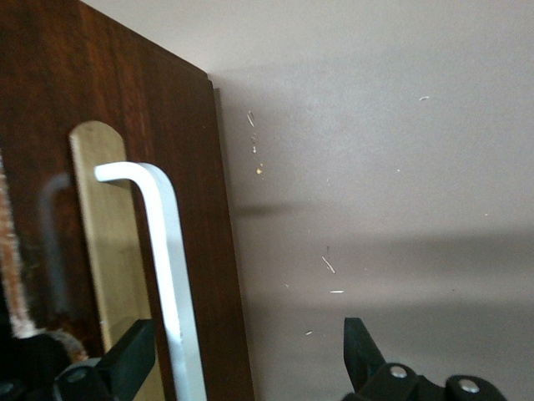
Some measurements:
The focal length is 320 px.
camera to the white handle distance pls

5.5 inches

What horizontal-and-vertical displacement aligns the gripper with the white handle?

1.6 inches to the left, 2.8 inches up

